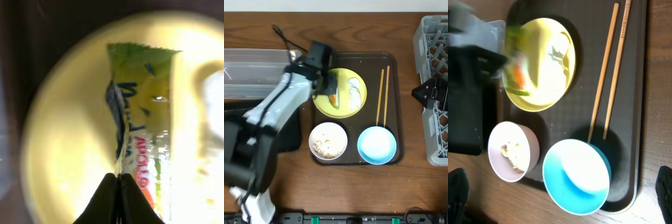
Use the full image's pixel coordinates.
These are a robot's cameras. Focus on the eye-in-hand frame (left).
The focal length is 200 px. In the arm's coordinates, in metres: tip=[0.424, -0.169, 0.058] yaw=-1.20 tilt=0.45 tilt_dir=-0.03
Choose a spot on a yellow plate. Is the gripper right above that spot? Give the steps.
Yellow plate: pixel (64, 155)
Where the gripper would land: (101, 156)
Error right in the image ≈ -0.025 m
Error up in the image ≈ 0.001 m
Image right, in the arm's axes = (cos(yaw), sin(yaw)) = (cos(-1.20), sin(-1.20)) = (0.362, -0.932)
Image up, in the arm's axes = (-sin(yaw), cos(yaw)) = (0.932, 0.362)
Move = error right × image right + error up × image up = -0.025 × (0.362, -0.932) + 0.001 × (0.932, 0.362) = (-0.008, 0.024) m
Goal = tip + move = (0.424, -0.169) + (-0.008, 0.024) = (0.416, -0.145) m
Distance to move = √((-0.008)² + 0.024²) = 0.025 m
Lined up (within 0.02 m)? 0.025 ≥ 0.02, so no
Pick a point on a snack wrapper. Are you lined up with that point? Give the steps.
Snack wrapper: pixel (142, 124)
Where the gripper would land: (101, 156)
Error right in the image ≈ 0.028 m
Error up in the image ≈ 0.023 m
Image right, in the arm's axes = (cos(yaw), sin(yaw)) = (cos(-1.20), sin(-1.20)) = (0.362, -0.932)
Image up, in the arm's axes = (-sin(yaw), cos(yaw)) = (0.932, 0.362)
Move = error right × image right + error up × image up = 0.028 × (0.362, -0.932) + 0.023 × (0.932, 0.362) = (0.032, -0.018) m
Goal = tip + move = (0.424, -0.169) + (0.032, -0.018) = (0.456, -0.187) m
Distance to move = √(0.032² + (-0.018)²) = 0.037 m
Lined up (within 0.02 m)? 0.037 ≥ 0.02, so no
